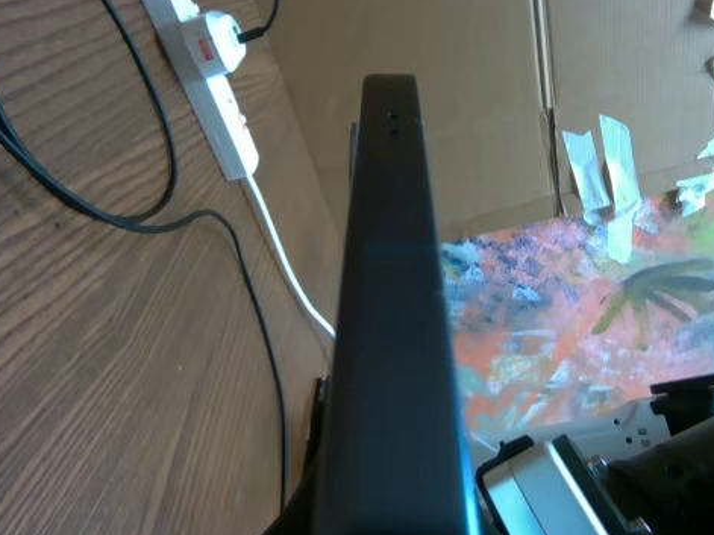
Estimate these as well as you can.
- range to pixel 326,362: 28 in
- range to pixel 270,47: 32 in
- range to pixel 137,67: 16 in
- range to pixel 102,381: 11 in
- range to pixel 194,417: 14 in
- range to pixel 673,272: 41 in
